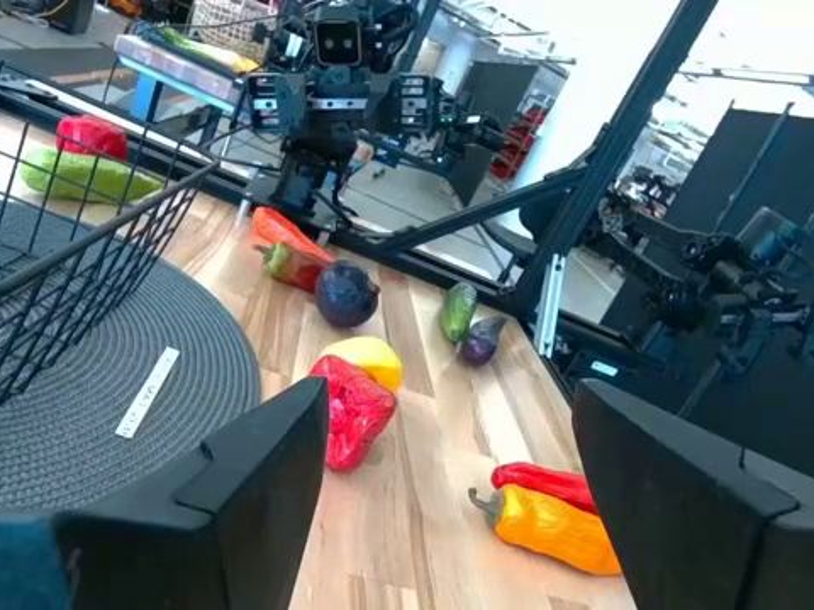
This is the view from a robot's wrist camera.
(1) Which of the two gets the smaller horizontal pixel coordinate, the yellow lemon or the long red pepper near (565,485)? Format: JSON
Solution: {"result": "the yellow lemon"}
(2) From the viewpoint of someone looking back toward the camera, is the yellow lemon left of the long red pepper near (565,485)? Format: JSON
Solution: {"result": "no"}
